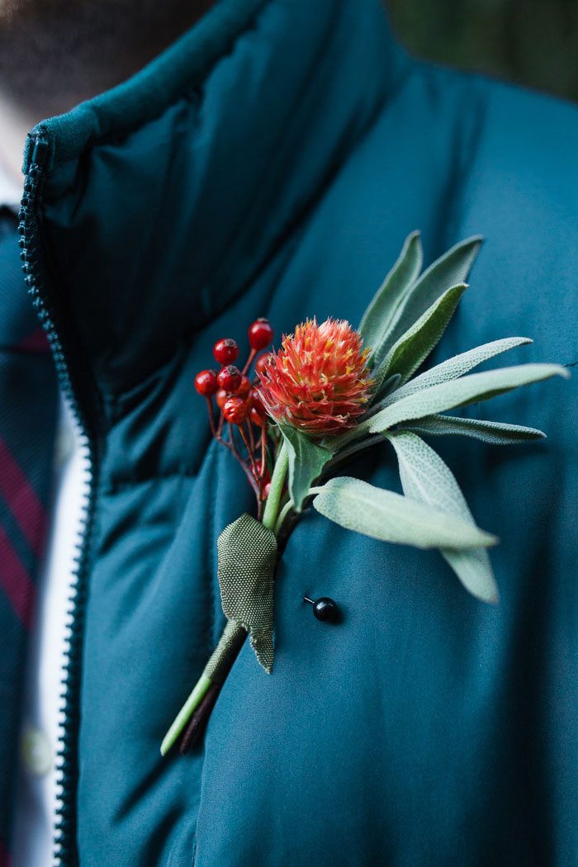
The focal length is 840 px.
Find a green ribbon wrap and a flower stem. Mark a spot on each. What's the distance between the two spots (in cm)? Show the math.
Green ribbon wrap: pixel (244, 592), depth ≈ 19.1 cm
Flower stem: pixel (207, 680), depth ≈ 20.4 cm
Difference across the image ≈ 2.6 cm
Depth difference = 20.4 - 19.1 = 1.3 cm
Total distance = √(difference across the image² + depth difference²) = √(2.6² + 1.3²) = 2.9 cm
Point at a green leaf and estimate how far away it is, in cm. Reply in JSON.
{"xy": [460, 394], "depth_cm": 17.0}
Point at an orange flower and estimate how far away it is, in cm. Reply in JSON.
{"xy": [317, 378], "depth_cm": 17.9}
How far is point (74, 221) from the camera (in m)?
0.218
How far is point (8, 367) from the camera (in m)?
0.276
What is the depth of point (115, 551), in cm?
23.7
